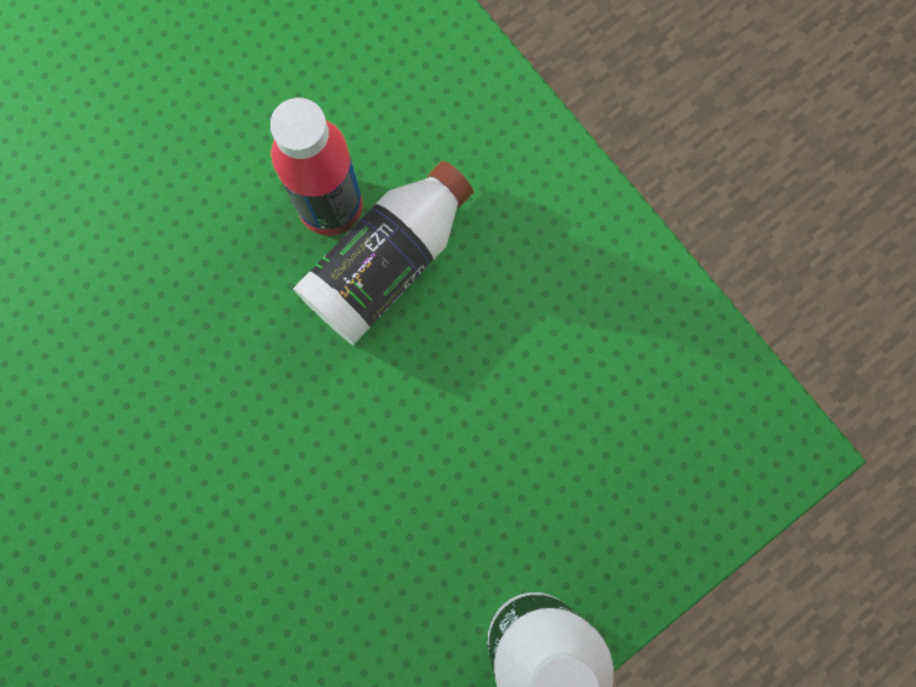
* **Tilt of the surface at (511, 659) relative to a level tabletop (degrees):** 62
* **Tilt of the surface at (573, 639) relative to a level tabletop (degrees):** 62
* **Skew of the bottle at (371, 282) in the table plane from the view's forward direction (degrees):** 41
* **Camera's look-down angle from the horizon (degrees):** 79
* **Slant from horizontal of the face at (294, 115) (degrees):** 0
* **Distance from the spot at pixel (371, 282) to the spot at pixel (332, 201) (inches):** 2.2
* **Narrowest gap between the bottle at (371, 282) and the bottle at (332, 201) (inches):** 0.4
